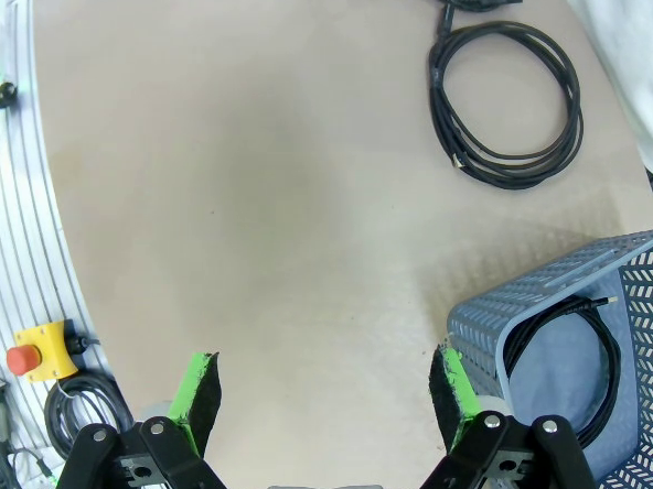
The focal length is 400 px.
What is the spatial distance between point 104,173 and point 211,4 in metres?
0.195

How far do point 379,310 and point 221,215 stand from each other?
0.516 feet

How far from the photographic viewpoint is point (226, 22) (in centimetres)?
33.5

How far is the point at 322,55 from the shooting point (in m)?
0.336

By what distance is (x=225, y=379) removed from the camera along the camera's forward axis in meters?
0.331

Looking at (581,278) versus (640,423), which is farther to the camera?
(640,423)

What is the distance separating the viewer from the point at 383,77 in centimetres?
33.7

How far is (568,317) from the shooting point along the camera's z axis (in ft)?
1.094

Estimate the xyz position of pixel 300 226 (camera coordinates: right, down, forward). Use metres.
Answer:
(-0.022, -0.015, 0.334)

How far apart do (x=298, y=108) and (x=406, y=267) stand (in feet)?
0.546

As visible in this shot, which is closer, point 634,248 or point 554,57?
point 634,248

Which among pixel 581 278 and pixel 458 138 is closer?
pixel 581 278

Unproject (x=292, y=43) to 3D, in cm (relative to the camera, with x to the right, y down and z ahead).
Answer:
(-3.1, -18.6, 33.6)

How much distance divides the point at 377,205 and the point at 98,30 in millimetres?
346

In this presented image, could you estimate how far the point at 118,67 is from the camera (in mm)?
332

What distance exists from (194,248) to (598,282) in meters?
0.389

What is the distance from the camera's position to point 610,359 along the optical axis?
32.0 centimetres

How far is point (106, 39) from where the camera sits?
1.090 feet

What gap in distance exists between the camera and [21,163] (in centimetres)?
46.6

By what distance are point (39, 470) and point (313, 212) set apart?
0.599m

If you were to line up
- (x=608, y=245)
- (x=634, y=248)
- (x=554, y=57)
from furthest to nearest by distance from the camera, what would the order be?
(x=554, y=57) > (x=608, y=245) > (x=634, y=248)

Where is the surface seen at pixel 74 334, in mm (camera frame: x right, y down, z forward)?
(-344, 122, 460)

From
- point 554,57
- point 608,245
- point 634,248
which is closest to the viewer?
point 634,248
